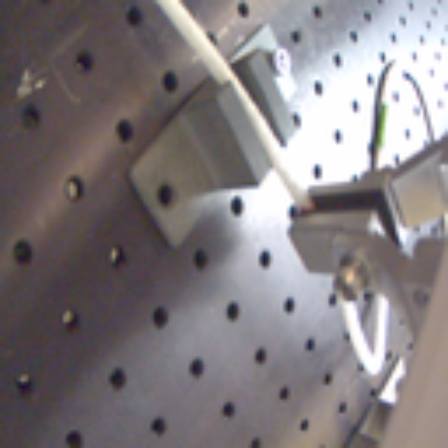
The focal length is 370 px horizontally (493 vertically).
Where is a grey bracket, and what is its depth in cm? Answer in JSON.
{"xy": [211, 145], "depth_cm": 13.7}
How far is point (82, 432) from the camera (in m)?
0.122
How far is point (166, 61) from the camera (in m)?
0.139
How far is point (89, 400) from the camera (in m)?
0.124
